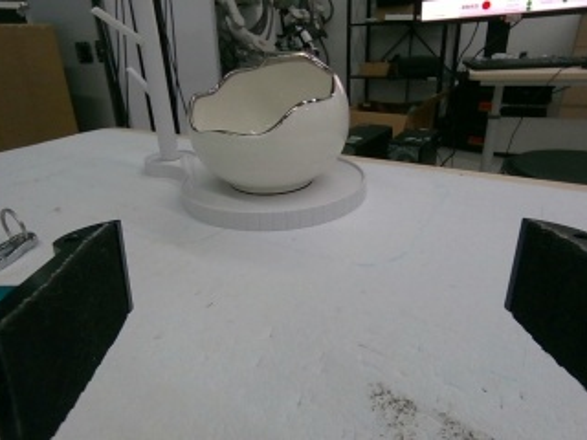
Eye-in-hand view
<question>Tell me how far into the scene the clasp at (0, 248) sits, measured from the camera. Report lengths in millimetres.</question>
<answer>Roughly 274 millimetres from the viewpoint.</answer>
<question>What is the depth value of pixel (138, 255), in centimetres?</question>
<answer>I'd estimate 27.1 centimetres.</answer>
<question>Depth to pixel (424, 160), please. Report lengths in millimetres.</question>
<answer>The depth is 1714 millimetres.</answer>
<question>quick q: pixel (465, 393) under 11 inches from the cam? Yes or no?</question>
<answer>Yes.</answer>
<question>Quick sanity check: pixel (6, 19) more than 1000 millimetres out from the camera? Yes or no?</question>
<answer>Yes.</answer>
